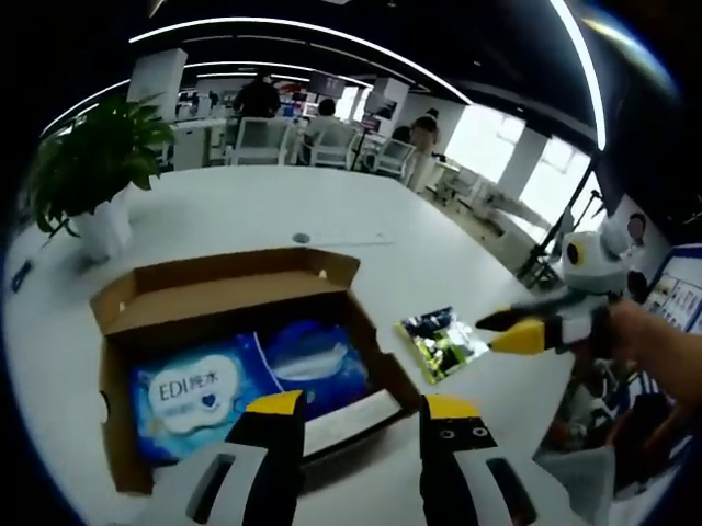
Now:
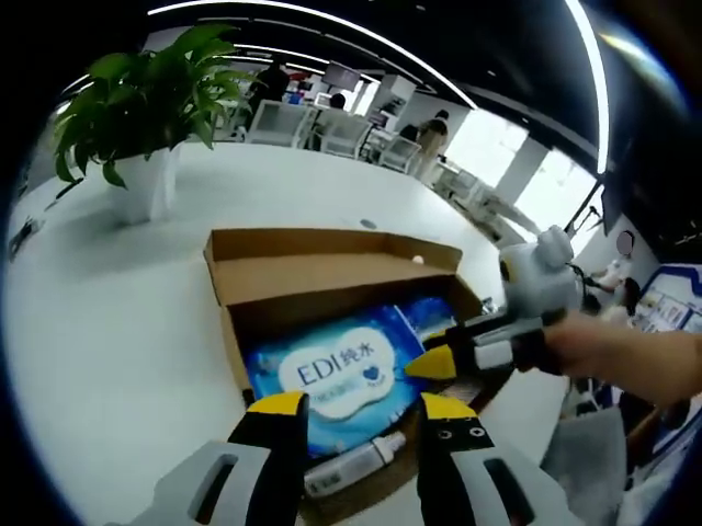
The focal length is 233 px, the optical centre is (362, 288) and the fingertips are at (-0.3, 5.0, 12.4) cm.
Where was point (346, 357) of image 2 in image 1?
[193, 382]
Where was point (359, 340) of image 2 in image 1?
[208, 367]
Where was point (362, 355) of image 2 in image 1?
[207, 382]
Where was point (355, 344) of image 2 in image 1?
[204, 371]
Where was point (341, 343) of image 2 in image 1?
[194, 369]
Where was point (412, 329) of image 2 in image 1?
[265, 358]
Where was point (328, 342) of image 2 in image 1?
[186, 366]
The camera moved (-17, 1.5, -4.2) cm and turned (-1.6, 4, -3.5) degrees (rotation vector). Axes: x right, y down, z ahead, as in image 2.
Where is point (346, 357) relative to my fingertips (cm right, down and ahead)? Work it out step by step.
Same point in image 1: (193, 382)
Lens distortion: too large to triangulate
Depth: about 20.4 cm
Right of the camera: about -1.5 cm
Down from the camera: about 6.3 cm
Offset = (right, down, depth) - fingertips = (-1.5, 6.3, 20.4) - (-0.3, 5.0, 12.4) = (-1.2, 1.3, 8.0) cm
Would closing now pinch that exact spot? no
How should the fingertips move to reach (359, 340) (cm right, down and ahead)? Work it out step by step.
Same point in image 1: (208, 367)
Lens distortion: too large to triangulate
Depth: about 22.1 cm
Right of the camera = (x - centre x) * depth / focal length = (359 - 362) * 22.1 / 233 = -0.3 cm
Down from the camera = (y - centre y) * depth / focal length = (340 - 288) * 22.1 / 233 = 4.9 cm
Offset = (right, down, depth) - fingertips = (-0.3, 4.9, 22.1) - (-0.3, 5.0, 12.4) = (0.0, -0.1, 9.7) cm
Would closing now pinch that exact spot? no
